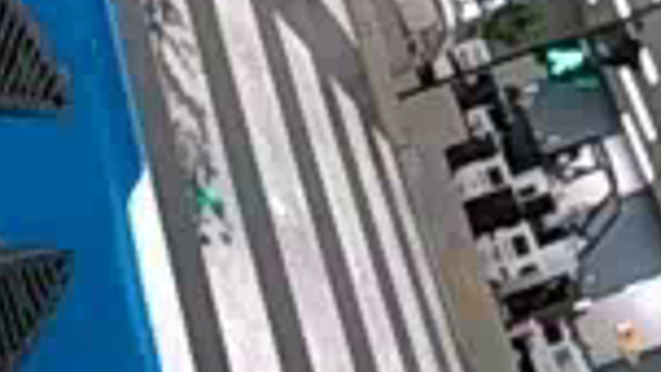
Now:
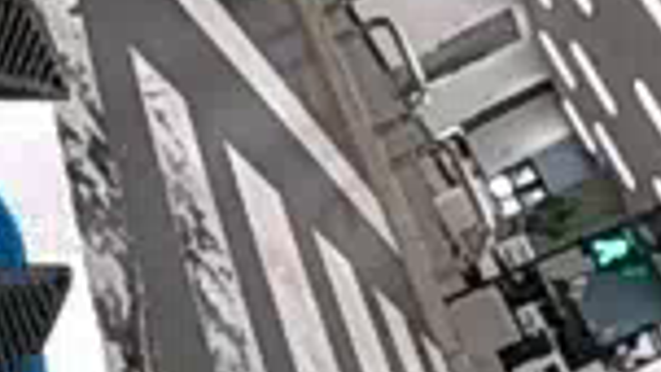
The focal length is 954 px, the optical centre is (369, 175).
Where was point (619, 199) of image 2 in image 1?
[579, 11]
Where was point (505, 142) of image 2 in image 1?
out of view
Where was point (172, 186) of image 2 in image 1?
out of view
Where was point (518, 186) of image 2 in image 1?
out of view
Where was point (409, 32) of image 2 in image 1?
out of view
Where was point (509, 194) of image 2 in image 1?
out of view
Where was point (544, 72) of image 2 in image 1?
out of view
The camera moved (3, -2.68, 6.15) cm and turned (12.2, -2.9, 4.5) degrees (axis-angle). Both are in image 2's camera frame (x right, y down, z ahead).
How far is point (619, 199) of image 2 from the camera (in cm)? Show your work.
Same point in image 1: (579, 11)
Lens distortion: small
Without the rotation = (579, 11) rotated by (-12.2, 2.9, -4.5) degrees = (621, 197)
Disparity in x = 621 - 619 = 2 px, too small to triangulate
Depth ~ 803.3 cm
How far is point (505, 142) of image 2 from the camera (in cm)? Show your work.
Same point in image 1: out of view, so can't triangulate
Depth ~ 802.9 cm
